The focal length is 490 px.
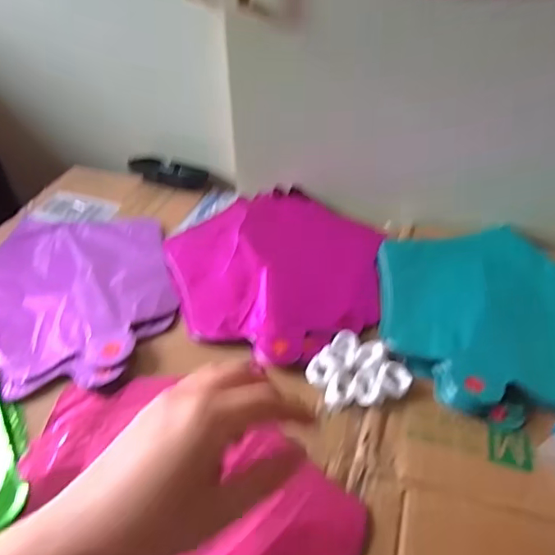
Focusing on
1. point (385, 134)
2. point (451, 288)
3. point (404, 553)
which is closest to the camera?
point (404, 553)

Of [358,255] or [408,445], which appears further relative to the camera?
[358,255]

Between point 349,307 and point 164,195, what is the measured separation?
0.313 meters

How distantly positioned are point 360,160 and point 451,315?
0.369 m

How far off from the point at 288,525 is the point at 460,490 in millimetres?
131

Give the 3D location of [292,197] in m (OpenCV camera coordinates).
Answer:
(0.020, -0.107, 0.649)

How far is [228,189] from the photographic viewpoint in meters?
0.679

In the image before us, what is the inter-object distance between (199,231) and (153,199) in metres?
0.107

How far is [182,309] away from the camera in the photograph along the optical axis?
49.5 cm

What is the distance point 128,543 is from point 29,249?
463 mm

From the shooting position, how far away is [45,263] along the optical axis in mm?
547

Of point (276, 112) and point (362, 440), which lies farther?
point (276, 112)

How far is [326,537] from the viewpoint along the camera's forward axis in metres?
0.326

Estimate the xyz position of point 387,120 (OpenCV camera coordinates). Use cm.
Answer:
(16.5, -23.6, 73.3)

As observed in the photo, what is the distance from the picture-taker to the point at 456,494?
0.357m

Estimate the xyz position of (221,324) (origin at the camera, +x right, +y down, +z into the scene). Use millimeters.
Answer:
(-54, 46, 472)

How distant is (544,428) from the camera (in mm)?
391

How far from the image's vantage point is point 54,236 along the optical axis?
590mm

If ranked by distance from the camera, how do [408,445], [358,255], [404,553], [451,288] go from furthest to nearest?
[358,255] → [451,288] → [408,445] → [404,553]

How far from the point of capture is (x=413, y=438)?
392 millimetres

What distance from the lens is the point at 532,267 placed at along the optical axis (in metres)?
0.538

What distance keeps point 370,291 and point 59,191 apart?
44.6 centimetres

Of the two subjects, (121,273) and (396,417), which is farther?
(121,273)
